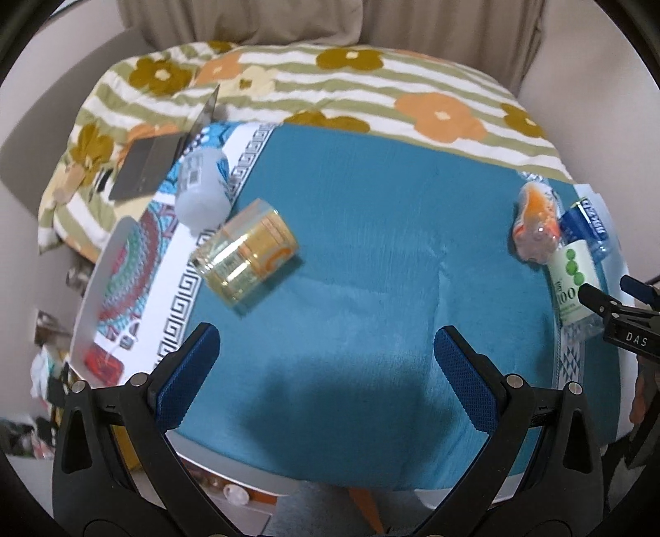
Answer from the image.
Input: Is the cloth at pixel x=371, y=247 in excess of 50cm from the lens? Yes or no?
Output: No
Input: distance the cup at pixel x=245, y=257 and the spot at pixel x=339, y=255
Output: 9cm
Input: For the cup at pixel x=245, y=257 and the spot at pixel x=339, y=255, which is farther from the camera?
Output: The spot at pixel x=339, y=255
